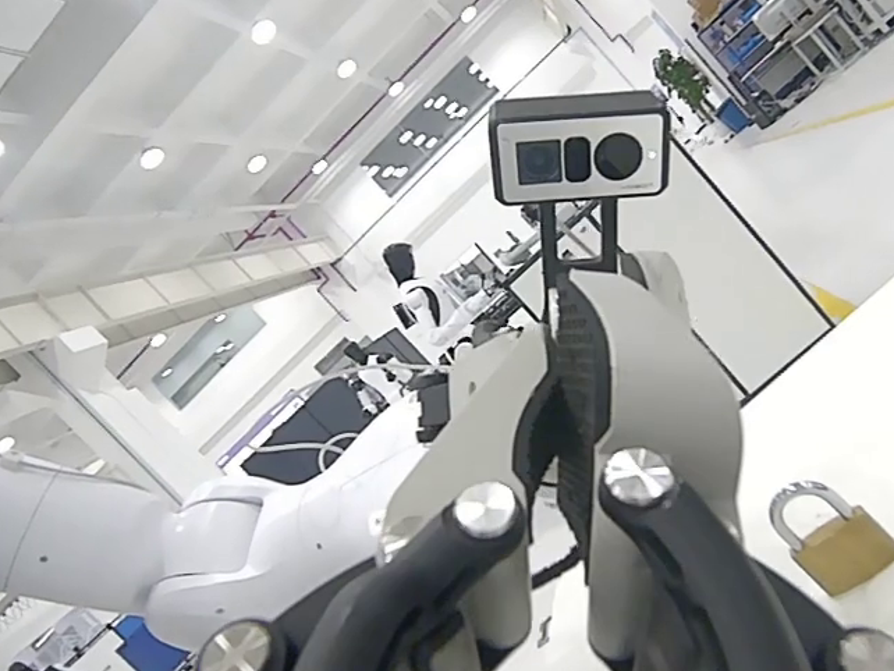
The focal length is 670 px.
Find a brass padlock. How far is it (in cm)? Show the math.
Pixel: (851, 545)
Edges: (799, 563), (857, 506)
Size in pixels = √((857 − 799)² + (563 − 506)²) = 81 px
Actual size ≈ 4.0 cm
Depth = focal length × actual size ÷ size in pixels = 670 × 4.0 ÷ 81 = 33.1 cm
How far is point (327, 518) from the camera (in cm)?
46.2
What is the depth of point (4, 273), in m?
4.76
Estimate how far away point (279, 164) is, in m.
6.52
